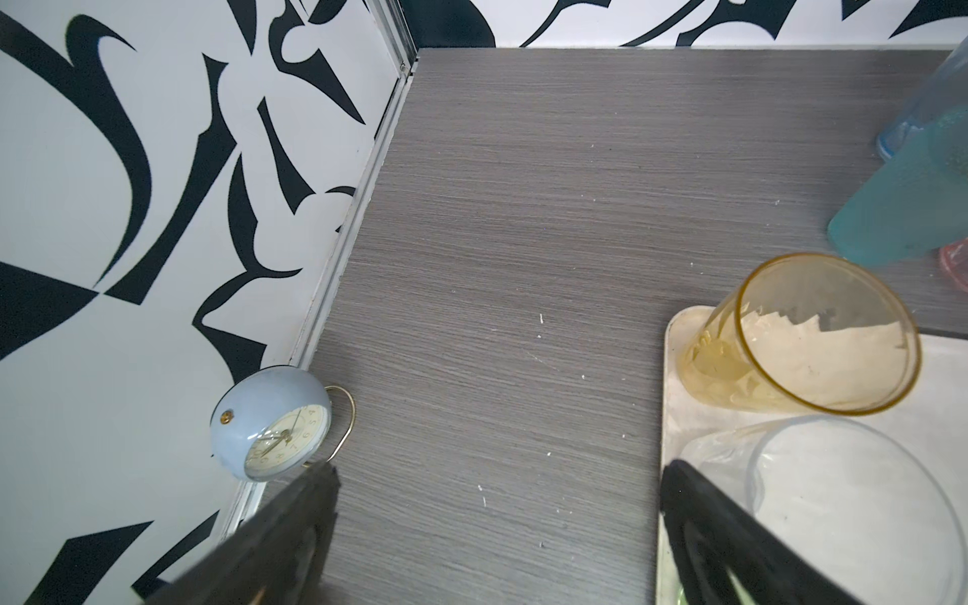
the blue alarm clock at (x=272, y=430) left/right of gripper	Left.
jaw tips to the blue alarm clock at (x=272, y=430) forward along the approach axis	13.1 cm.
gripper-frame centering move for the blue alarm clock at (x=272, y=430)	Left: 17.5 cm, down: 12.5 cm.
